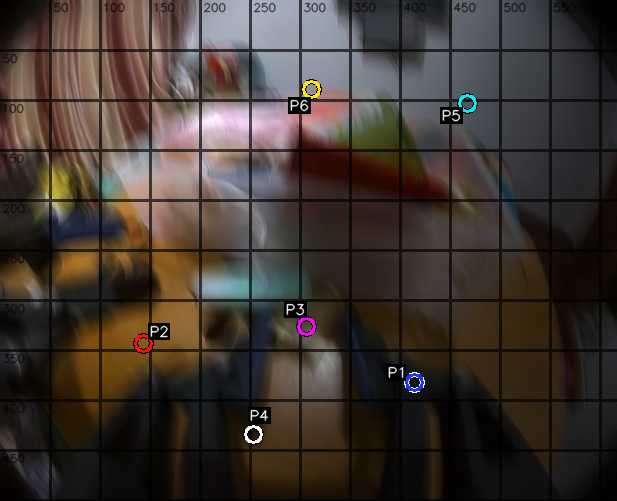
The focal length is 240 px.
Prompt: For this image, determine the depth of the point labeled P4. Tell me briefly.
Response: I'd say 8.9 centimeters.

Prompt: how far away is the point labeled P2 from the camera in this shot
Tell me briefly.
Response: I'd estimate 11.9 centimeters.

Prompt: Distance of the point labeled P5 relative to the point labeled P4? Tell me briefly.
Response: I get 186.3 centimeters.

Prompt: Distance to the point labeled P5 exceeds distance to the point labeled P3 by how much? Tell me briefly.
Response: Estimated 94.9 centimeters.

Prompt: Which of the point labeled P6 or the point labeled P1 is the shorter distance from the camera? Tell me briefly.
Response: The point labeled P1, by the look of it.

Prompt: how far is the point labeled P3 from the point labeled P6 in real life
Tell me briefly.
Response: Somewhere around 183.9 centimeters.

